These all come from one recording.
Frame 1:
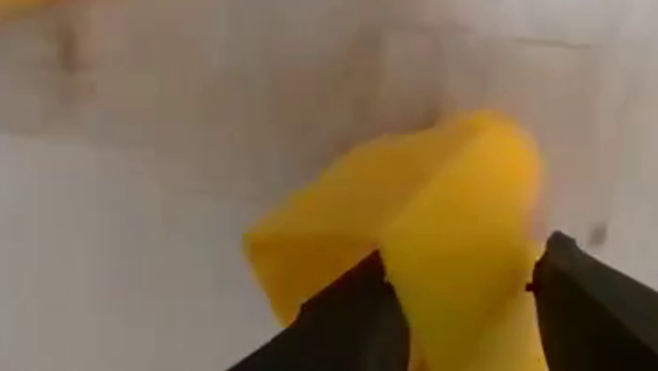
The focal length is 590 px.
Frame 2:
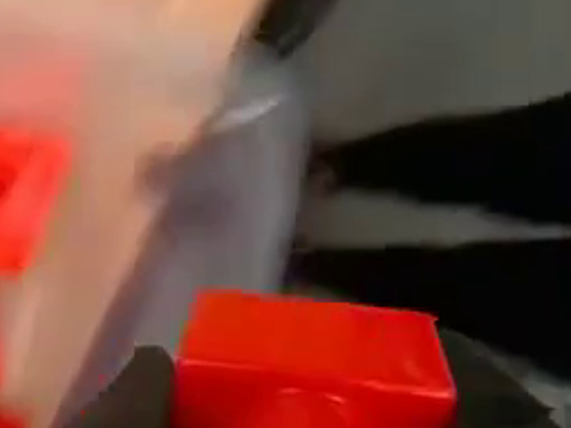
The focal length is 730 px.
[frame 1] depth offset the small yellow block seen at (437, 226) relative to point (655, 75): -0.032 meters
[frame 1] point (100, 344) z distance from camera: 0.162 meters
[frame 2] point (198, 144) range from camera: 0.386 meters
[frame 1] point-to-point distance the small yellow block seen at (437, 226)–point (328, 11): 0.059 meters
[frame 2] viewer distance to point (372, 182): 1.259 meters
